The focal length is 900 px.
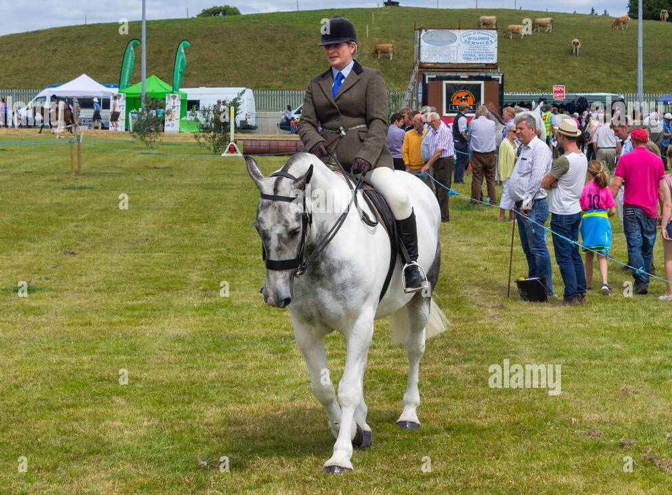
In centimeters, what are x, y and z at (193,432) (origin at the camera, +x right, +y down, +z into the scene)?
(-112, 146, 713)

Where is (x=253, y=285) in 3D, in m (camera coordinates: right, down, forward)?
(-1.22, 0.56, 13.36)

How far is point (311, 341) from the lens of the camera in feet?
20.7

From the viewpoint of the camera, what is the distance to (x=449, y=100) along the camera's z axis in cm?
3394

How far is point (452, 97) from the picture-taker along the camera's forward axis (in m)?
33.9

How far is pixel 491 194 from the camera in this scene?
21.8 metres

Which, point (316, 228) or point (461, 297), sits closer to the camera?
point (316, 228)

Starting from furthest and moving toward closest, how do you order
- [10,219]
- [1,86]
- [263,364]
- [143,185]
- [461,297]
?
[1,86] → [143,185] → [10,219] → [461,297] → [263,364]

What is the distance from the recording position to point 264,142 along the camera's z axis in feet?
119

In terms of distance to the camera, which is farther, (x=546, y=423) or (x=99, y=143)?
(x=99, y=143)

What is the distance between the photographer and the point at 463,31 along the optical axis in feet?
112

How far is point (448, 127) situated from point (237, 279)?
7.47 m

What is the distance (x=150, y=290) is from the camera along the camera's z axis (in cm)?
1301

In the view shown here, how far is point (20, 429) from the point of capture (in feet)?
23.5

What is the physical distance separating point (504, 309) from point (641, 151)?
3.17 metres

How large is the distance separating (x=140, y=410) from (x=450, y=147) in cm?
1269

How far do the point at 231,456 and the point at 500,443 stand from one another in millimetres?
2016

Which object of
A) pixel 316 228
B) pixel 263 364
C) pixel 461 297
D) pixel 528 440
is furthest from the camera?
pixel 461 297

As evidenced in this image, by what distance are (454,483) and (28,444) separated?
126 inches

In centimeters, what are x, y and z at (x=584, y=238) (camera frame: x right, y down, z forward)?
(355, -13, 1293)

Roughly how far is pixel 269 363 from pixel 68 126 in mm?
44873

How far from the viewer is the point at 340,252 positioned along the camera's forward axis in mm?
5959
